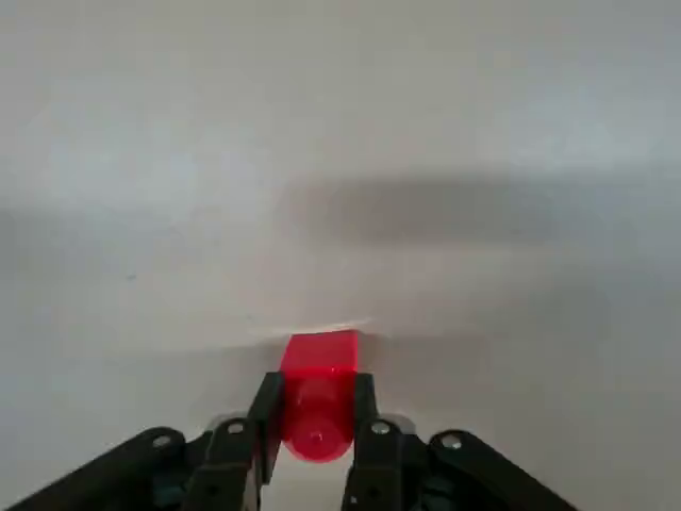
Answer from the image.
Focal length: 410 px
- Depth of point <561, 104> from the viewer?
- 0.180 m from the camera.
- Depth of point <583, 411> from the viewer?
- 0.200 m from the camera.
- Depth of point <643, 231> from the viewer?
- 0.188 m from the camera.
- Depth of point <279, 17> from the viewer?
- 0.175 m from the camera.
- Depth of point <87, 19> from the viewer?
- 0.175 m from the camera.
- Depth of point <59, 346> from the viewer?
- 0.197 m from the camera.
